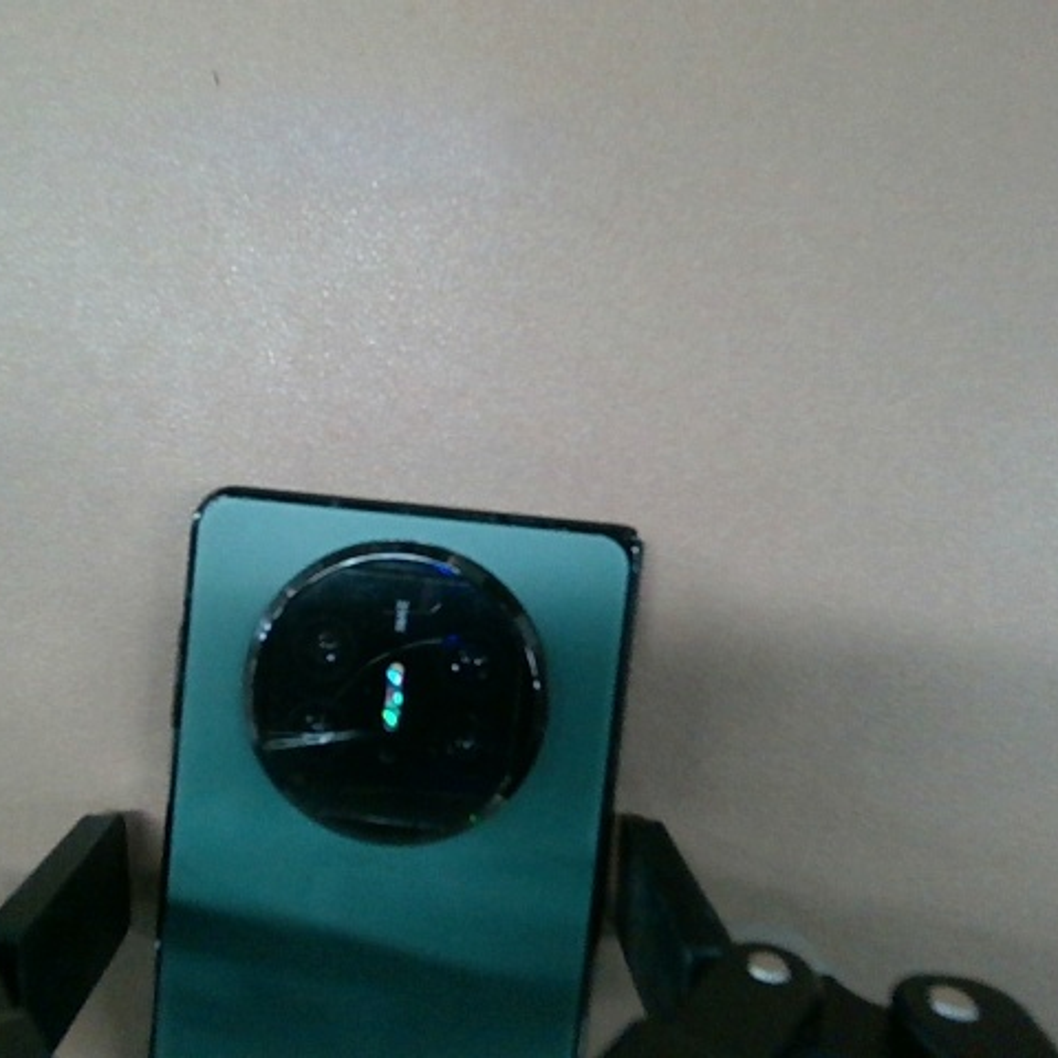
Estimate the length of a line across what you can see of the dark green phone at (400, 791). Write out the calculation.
Actual span ≈ 7.0 cm
Opposite edges: (174, 770), (608, 812)
Span in pixels = √((608 − 174)² + (812 − 770)²) = 436 px
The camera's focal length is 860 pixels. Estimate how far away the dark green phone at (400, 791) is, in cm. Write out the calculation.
Depth = focal length × actual span ÷ span in pixels = 860 × 7.0 ÷ 436 = 13.8 cm
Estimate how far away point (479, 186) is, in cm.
14.4
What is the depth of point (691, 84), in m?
0.141
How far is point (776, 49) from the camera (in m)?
0.141
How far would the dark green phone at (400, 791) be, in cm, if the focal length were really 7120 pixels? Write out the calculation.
Depth = focal length × actual span ÷ span in pixels = 7120 × 7.0 ÷ 436 = 114.3 cm
